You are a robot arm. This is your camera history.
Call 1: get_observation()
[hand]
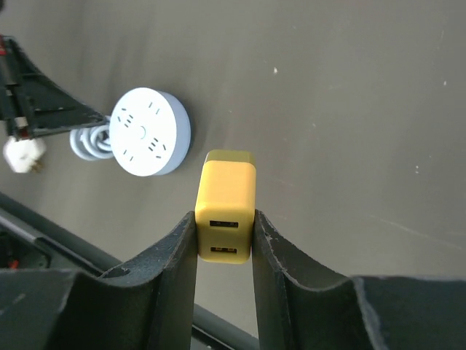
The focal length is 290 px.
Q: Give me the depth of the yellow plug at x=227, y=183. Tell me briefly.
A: Depth: 13.4cm.
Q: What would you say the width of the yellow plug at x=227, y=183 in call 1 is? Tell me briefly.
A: Something like 2.7cm.
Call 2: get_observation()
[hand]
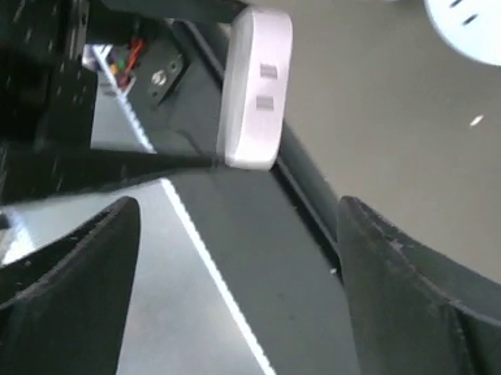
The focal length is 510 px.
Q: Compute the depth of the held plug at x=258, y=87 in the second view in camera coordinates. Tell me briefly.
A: The camera is 19.9cm from the held plug at x=258, y=87 in the second view.
